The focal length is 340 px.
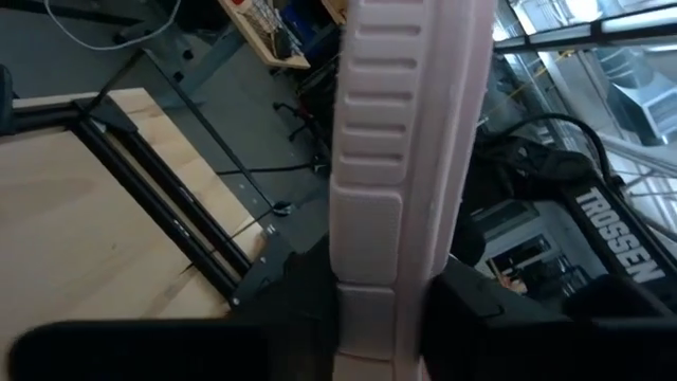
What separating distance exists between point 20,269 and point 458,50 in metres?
0.343

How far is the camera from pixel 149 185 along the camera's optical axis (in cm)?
44.1

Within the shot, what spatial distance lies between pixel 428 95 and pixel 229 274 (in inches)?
18.49

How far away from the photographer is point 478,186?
36.8cm

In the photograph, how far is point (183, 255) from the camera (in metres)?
0.455

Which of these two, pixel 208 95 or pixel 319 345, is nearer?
pixel 319 345

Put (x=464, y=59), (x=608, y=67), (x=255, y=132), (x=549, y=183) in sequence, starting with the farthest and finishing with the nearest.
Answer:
(x=608, y=67)
(x=255, y=132)
(x=549, y=183)
(x=464, y=59)

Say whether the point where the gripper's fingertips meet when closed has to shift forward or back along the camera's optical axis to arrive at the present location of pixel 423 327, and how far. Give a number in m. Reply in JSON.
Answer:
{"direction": "back", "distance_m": 0.028}

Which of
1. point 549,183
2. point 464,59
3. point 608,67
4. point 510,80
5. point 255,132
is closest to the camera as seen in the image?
point 464,59

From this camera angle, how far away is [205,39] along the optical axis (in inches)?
88.31

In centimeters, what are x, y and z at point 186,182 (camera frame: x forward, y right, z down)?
(51.6, -23.3, -1.6)

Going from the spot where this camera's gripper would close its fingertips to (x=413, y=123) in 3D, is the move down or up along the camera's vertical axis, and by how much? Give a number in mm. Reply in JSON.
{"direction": "up", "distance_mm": 33}

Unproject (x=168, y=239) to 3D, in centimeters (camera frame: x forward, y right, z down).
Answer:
(39.8, -20.1, 5.4)

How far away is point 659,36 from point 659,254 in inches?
89.45

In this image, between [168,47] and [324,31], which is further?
[324,31]

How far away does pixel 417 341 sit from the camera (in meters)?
0.081

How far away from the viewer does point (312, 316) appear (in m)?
0.061

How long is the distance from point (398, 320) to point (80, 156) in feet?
1.331

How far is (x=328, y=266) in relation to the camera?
0.266ft

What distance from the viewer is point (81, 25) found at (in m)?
1.807

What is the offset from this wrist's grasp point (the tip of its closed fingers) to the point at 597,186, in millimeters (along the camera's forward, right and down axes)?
(183, 212, -25)

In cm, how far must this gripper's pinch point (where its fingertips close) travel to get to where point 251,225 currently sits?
52.0

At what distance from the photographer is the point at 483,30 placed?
0.064 meters

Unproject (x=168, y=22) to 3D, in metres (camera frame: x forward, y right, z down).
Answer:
(2.199, -1.115, -1.105)

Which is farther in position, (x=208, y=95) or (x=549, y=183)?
(x=208, y=95)

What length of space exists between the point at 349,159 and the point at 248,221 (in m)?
0.557

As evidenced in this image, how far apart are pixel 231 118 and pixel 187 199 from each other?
88.42 inches
